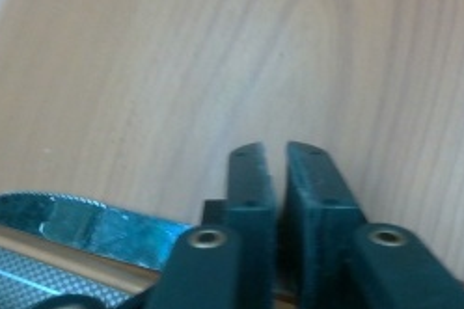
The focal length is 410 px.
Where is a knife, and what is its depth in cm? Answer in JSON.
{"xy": [120, 235], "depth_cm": 11.6}
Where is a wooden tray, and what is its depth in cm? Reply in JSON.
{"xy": [90, 88], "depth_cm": 13.9}
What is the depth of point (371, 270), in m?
0.065
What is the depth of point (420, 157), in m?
0.107
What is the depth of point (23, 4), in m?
0.161
